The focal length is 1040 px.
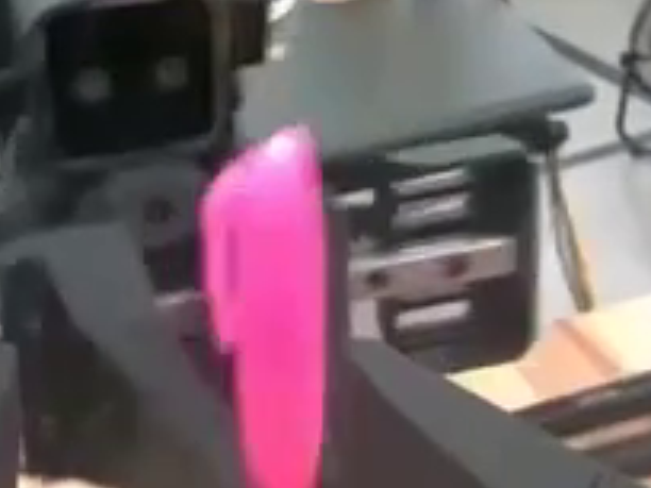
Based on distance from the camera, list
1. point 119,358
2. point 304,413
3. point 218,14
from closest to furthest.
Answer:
point 304,413, point 119,358, point 218,14

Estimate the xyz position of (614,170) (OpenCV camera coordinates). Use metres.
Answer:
(0.731, -0.197, 2.955)

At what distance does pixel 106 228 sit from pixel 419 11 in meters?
1.023

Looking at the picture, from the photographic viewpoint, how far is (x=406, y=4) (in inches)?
48.35

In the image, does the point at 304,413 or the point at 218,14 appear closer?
the point at 304,413

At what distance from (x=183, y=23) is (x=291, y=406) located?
0.367 feet

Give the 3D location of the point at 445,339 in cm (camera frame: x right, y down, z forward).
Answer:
(2.8, 2.3, 27.0)

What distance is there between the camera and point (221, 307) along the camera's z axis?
0.158 metres

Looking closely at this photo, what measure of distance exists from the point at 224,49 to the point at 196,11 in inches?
0.53

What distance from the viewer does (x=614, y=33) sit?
12.546ft

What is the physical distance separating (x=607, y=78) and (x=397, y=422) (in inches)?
139.46

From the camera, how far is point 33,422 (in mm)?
219

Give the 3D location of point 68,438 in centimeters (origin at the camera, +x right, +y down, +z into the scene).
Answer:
(-5.5, 4.2, 21.8)

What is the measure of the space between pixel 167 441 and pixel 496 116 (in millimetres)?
765

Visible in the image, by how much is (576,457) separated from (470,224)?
182 millimetres

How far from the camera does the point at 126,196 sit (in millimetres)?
239

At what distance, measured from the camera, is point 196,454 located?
0.177 metres

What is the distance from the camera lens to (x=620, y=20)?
393.1 cm

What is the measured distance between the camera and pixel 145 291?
0.678ft

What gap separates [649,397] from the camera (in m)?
0.758

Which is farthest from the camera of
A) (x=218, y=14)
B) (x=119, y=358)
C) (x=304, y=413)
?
(x=218, y=14)

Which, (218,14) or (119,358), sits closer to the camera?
(119,358)
